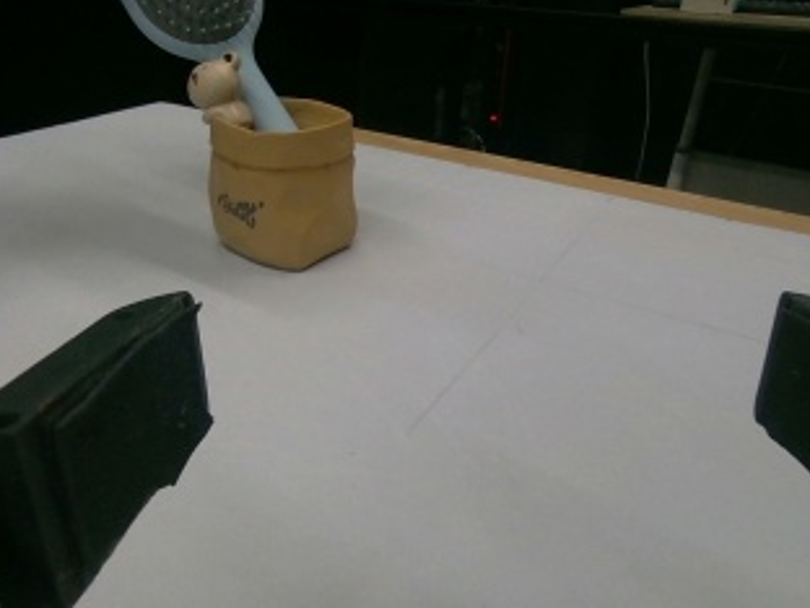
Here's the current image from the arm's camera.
**Moving the small tan pot at column 281, row 172 which way, right or left, would make it less off-centre in the picture?**
Right

**To push the small tan pot at column 281, row 172 off the farther of the photo's left and right edges, which side of it do I poke, left or right?**
Left

